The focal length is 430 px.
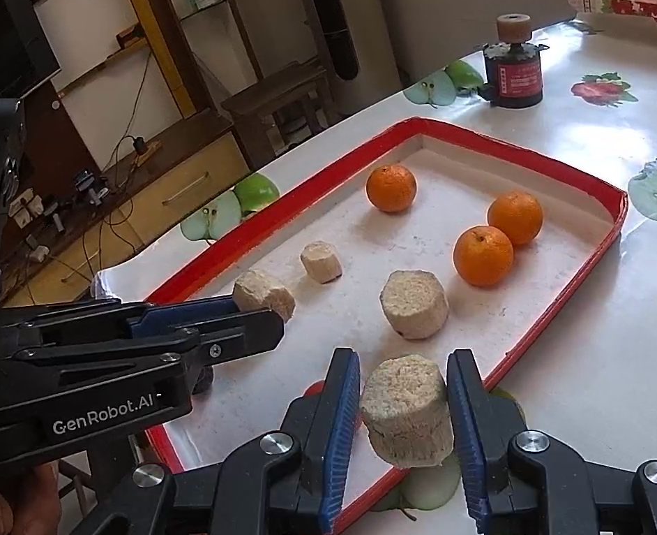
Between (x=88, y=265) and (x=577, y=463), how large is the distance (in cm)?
187.9

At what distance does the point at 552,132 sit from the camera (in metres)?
0.331

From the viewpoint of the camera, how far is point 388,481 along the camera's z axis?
0.527ft

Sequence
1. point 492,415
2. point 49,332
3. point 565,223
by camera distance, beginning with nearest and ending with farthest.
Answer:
point 492,415 → point 49,332 → point 565,223

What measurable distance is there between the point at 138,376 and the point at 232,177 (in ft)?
5.947

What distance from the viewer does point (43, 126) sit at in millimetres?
1609

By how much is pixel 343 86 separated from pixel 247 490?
6.991ft

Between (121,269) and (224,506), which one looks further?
(121,269)

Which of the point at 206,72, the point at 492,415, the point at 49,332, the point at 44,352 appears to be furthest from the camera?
the point at 206,72

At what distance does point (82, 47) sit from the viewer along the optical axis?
1560 millimetres

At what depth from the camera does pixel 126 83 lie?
69.52 inches

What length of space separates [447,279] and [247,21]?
2040mm

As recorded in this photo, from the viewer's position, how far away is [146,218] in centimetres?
169.3

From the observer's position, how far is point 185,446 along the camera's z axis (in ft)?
0.758

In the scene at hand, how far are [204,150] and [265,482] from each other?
1.804 m

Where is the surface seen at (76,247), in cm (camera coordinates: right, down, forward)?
(-105.2, -7.0, 155.7)

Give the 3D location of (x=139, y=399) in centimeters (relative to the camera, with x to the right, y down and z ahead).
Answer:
(-5.6, 3.8, 11.2)

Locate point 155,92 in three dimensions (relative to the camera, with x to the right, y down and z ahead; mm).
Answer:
(-878, -829, 1863)

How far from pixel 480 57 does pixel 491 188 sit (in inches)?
8.92

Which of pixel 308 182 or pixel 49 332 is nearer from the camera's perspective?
pixel 49 332

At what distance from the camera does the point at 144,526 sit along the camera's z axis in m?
0.059

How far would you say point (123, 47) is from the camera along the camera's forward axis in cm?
164.9

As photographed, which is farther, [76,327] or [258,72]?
[258,72]
